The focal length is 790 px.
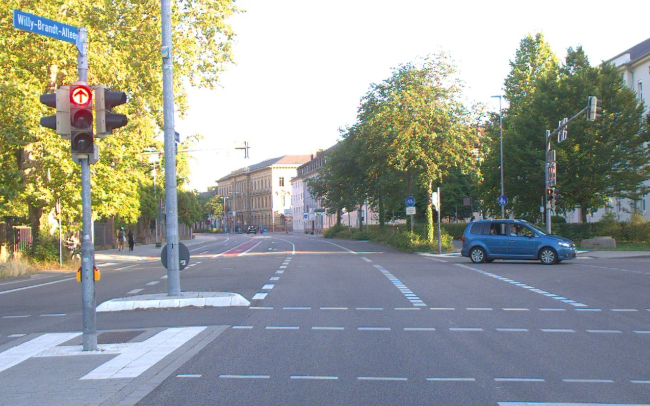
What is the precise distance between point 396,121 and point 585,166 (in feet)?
35.5

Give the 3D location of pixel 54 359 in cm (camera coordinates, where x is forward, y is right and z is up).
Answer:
(955, -323, -178)

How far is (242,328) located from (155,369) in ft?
11.1

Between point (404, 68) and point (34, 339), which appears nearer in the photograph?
point (34, 339)

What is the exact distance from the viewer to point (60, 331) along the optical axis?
497 inches

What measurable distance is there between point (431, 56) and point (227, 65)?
36.6 feet

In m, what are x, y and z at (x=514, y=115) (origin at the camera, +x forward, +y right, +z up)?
(54.76, 13.15, 5.76)

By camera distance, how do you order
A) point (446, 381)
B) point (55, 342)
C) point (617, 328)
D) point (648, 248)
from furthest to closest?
point (648, 248), point (617, 328), point (55, 342), point (446, 381)

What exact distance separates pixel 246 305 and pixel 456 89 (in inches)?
1180

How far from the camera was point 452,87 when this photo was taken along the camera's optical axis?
4271 cm

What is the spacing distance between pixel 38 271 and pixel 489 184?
3164 cm

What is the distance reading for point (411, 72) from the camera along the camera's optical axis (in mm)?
43071

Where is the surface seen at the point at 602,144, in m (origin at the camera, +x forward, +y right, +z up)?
(43.06, 15.20, 3.04)

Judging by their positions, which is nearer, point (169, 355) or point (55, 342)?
point (169, 355)

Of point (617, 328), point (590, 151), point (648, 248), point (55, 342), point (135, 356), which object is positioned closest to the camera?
point (135, 356)

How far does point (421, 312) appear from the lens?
1426cm

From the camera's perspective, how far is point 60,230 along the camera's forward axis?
124ft

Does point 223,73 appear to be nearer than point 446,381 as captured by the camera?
No

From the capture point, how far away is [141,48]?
48179 millimetres

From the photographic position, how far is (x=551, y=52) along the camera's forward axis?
54629mm

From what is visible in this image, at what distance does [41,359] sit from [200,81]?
32.9 m

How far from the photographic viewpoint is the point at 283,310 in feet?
47.8

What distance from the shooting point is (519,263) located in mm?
29076
